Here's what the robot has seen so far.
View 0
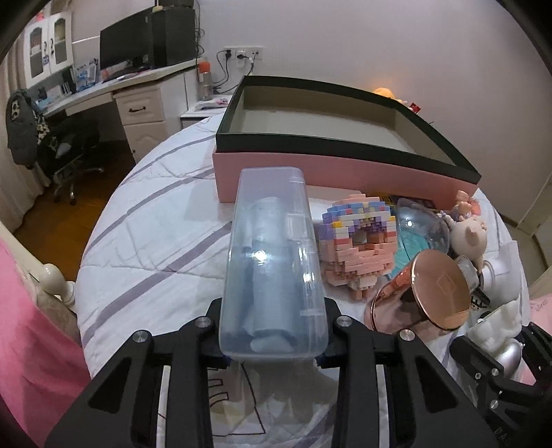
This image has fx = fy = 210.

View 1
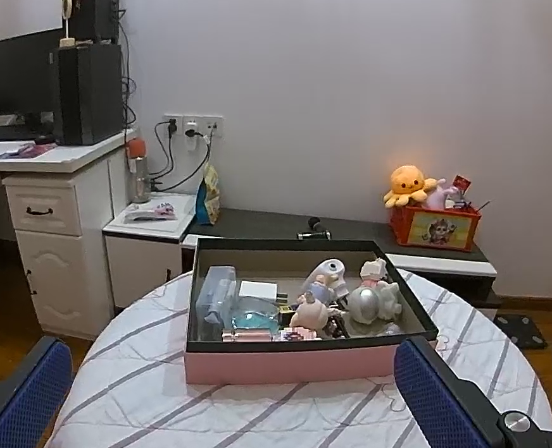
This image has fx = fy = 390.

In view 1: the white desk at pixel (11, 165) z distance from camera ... 1066 millimeters
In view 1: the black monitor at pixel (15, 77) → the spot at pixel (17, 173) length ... 577 millimeters
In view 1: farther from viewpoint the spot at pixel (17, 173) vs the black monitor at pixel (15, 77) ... the black monitor at pixel (15, 77)
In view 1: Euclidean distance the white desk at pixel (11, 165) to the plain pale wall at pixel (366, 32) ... 1370 millimeters
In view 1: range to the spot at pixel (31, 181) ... 1083 millimeters
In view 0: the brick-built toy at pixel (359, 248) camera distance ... 120 millimeters
